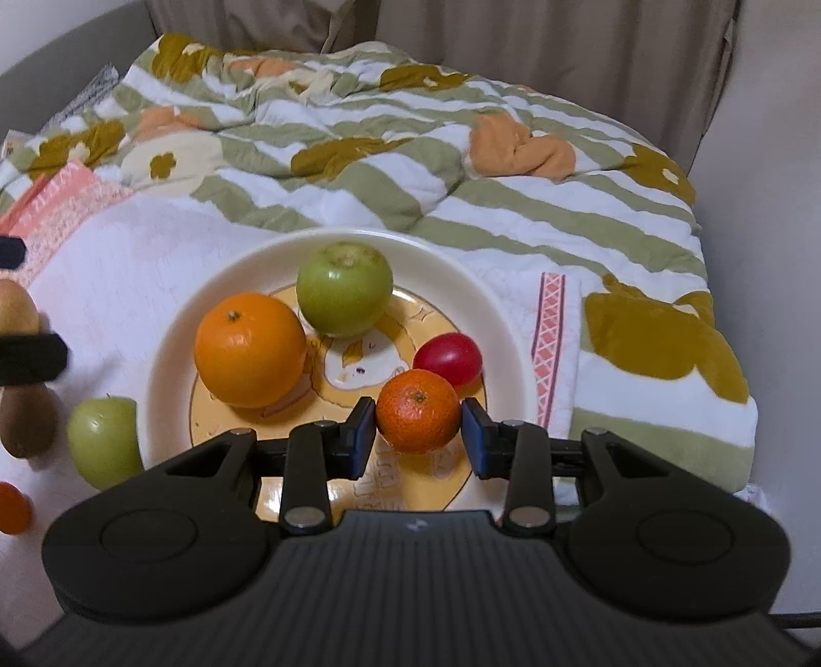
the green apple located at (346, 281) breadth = 50 mm
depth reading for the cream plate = 228 mm
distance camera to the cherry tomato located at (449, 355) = 189 mm
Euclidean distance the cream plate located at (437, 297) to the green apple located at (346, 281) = 63 mm
